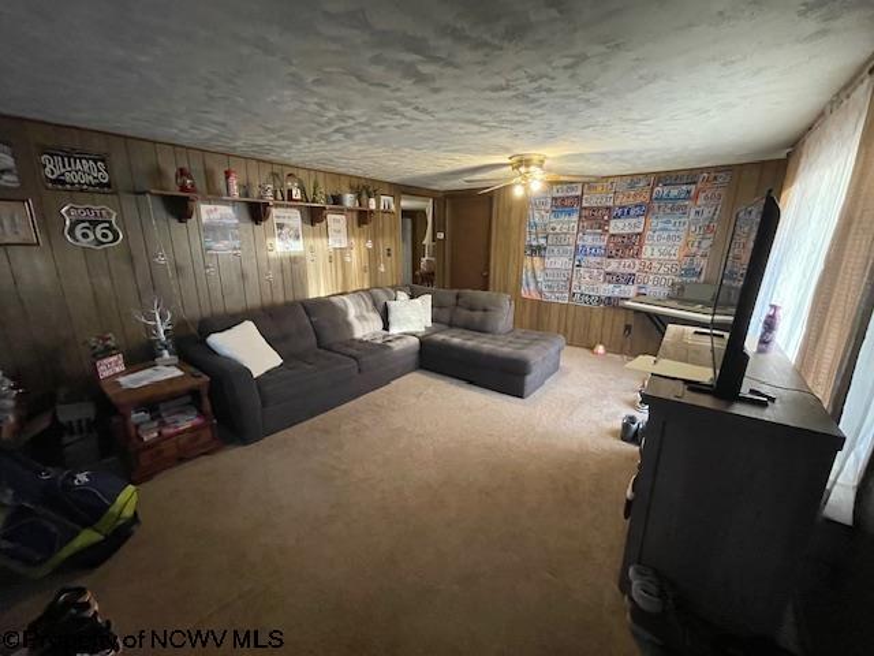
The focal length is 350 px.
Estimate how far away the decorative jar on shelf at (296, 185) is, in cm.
340.4
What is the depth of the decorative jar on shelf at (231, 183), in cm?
287.0
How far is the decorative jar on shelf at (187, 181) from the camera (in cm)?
259.0
